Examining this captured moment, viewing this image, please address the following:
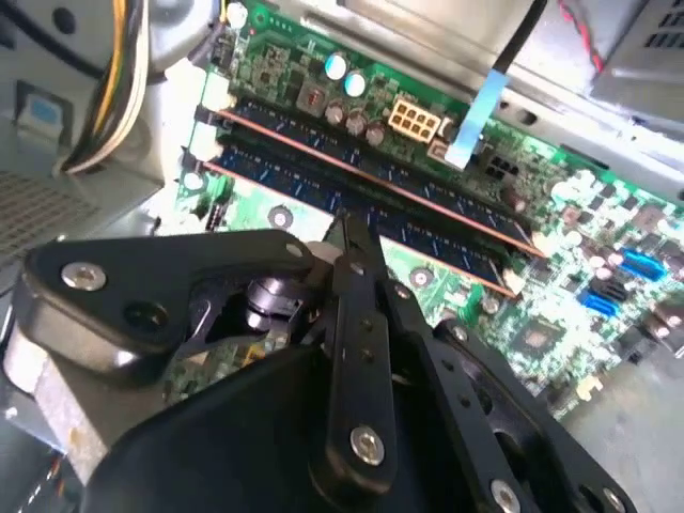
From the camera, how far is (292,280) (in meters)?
0.10

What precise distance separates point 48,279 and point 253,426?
0.127 feet

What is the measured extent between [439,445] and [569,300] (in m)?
0.17

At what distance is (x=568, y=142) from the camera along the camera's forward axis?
0.608ft

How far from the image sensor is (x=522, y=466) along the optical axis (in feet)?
0.29

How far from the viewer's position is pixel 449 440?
0.07 meters

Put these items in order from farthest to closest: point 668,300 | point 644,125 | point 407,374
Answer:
point 668,300, point 644,125, point 407,374

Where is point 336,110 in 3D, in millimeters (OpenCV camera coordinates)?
(-2, -57, 166)

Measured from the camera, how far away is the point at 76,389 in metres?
0.06

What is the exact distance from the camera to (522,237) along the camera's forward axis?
170mm

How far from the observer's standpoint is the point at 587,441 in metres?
0.23

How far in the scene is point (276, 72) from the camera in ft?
0.57

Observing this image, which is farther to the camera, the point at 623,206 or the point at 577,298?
the point at 577,298

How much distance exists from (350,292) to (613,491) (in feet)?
0.21

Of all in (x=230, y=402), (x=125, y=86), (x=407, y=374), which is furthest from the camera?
(x=125, y=86)

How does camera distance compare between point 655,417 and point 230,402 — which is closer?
point 230,402

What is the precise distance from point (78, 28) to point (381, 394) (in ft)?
0.66

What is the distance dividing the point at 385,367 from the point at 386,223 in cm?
10.3

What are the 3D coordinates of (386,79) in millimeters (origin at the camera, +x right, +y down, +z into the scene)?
(18, -71, 169)

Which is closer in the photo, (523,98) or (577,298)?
(523,98)

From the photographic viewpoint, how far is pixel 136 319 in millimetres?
68

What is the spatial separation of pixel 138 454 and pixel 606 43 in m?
0.21

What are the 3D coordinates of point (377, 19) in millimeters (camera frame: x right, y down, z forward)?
(15, -98, 174)
